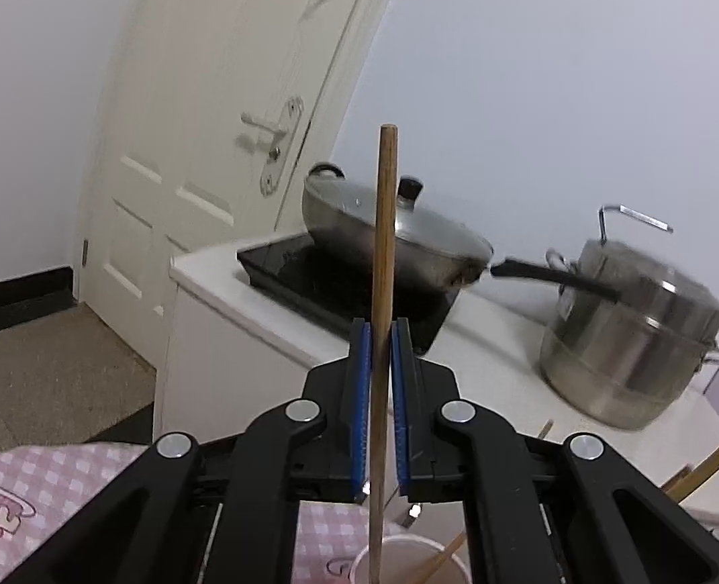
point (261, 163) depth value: 99 centimetres.
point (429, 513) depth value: 48 centimetres.
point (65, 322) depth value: 131 centimetres.
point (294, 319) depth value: 53 centimetres.
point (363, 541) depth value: 33 centimetres.
